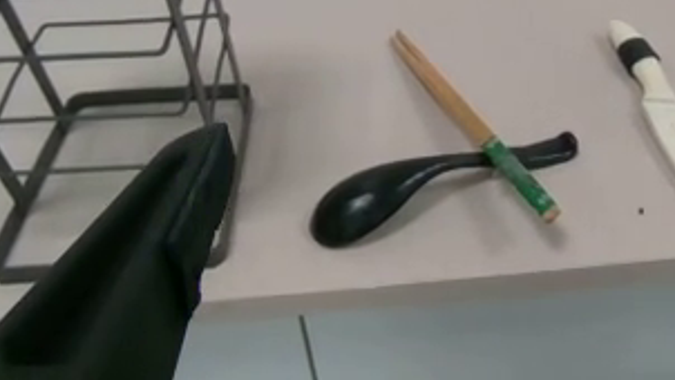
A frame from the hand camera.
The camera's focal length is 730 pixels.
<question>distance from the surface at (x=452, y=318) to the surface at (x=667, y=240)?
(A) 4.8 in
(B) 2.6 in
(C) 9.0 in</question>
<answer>(A)</answer>
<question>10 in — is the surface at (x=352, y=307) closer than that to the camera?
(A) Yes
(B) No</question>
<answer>(B)</answer>
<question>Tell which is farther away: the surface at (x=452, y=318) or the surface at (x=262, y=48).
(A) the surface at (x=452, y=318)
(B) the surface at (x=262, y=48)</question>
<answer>(B)</answer>
